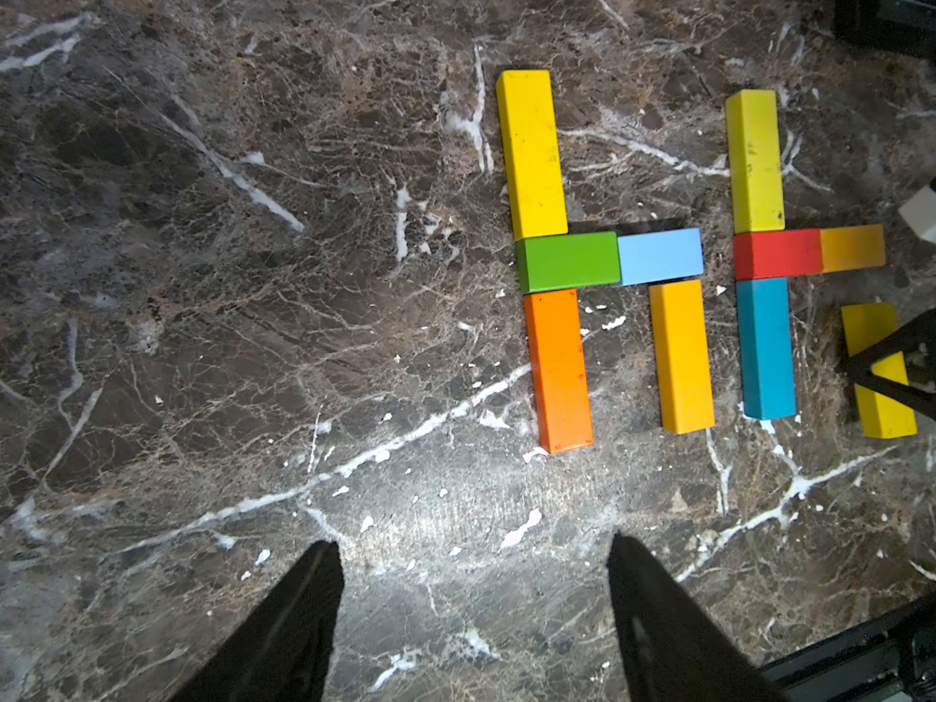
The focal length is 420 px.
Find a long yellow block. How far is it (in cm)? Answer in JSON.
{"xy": [752, 128], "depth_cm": 28.0}
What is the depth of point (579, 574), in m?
0.263
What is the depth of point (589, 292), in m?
0.266
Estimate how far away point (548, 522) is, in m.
0.258
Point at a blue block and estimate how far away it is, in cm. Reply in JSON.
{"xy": [765, 319], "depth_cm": 28.3}
